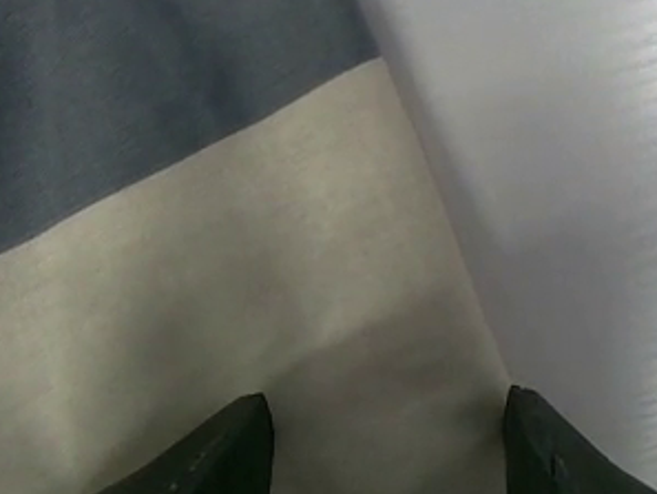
> If you stretched a string from the spot at (501, 459) straight to the spot at (335, 87), how long would it be? Reply in plain English.
roughly 2.7 in
> Estimate how far from the lens the spot at (335, 87) is. Reply in plain English.
About 5.6 in from the camera.
> Does the spot at (501, 459) fall at a range of less than 10 in from the camera?
Yes
> Between the spot at (613, 184) and the spot at (60, 165), how far is it? Reply in plain English.
About 3.6 in, straight-line.
